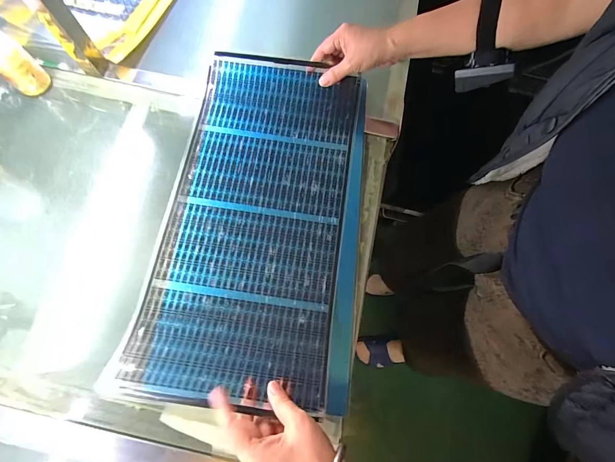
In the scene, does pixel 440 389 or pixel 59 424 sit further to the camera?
pixel 440 389

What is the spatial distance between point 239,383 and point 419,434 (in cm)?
128.4

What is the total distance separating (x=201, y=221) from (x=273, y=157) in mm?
145

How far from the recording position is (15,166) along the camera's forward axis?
44.4cm

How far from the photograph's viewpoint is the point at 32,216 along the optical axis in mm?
428

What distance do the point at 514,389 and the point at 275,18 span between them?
1.318 m

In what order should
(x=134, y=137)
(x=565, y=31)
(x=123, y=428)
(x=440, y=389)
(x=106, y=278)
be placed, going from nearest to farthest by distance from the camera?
(x=565, y=31) < (x=123, y=428) < (x=106, y=278) < (x=134, y=137) < (x=440, y=389)

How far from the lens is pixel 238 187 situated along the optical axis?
44.6 cm

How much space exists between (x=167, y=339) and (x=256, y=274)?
133 mm

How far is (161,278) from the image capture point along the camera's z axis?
0.401 meters

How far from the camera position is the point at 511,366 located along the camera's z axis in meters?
0.424

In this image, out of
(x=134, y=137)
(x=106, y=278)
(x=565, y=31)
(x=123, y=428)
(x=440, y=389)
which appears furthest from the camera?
(x=440, y=389)

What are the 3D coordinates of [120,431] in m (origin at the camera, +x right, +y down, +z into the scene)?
(-0.219, 0.235, 0.350)

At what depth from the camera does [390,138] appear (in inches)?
19.13

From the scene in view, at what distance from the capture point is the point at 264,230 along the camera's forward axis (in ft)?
1.403

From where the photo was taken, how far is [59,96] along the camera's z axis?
497mm

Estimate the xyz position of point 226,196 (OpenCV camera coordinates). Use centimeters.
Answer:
(-12.0, -5.0, 44.1)

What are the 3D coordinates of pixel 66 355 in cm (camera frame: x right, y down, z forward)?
(-30.7, 15.8, 38.0)

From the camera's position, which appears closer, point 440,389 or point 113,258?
point 113,258

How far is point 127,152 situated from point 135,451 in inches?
15.78

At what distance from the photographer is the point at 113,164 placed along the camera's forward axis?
17.85 inches

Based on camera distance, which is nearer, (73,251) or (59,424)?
(59,424)

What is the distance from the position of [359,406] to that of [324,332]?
0.863m
